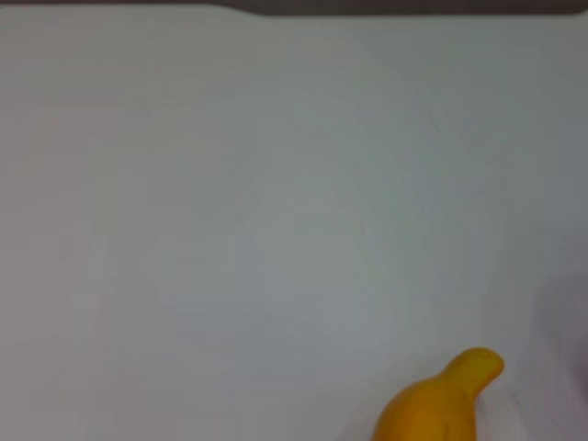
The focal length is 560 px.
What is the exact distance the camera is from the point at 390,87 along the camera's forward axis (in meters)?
0.431

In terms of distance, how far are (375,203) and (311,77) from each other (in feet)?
0.476

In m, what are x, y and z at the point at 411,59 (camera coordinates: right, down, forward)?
(0.102, -0.136, 0.466)

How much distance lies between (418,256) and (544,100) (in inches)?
8.49

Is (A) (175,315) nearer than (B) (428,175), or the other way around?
(A) (175,315)

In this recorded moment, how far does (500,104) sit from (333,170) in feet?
0.529

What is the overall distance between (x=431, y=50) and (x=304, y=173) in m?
0.208

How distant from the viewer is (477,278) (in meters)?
0.295

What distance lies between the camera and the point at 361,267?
295 millimetres

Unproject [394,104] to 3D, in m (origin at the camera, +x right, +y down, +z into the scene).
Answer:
(0.079, -0.088, 0.414)

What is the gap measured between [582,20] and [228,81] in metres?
0.376

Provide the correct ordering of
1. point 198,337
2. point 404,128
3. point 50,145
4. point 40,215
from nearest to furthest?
point 198,337 < point 40,215 < point 50,145 < point 404,128

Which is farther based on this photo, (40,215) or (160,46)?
(160,46)

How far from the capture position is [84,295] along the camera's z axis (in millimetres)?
269

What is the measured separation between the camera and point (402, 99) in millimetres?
420

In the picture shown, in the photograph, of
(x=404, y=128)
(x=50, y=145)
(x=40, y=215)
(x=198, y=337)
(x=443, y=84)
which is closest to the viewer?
(x=198, y=337)

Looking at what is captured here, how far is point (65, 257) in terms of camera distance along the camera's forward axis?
28.5 centimetres

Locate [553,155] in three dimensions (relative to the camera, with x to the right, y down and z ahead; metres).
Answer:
(0.180, -0.046, 0.382)

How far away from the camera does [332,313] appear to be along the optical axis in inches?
10.69

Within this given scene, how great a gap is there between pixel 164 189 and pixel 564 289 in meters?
0.225

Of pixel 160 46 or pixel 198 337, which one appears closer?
pixel 198 337

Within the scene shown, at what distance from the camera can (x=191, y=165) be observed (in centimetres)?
34.5

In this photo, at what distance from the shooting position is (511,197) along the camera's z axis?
1.137 ft
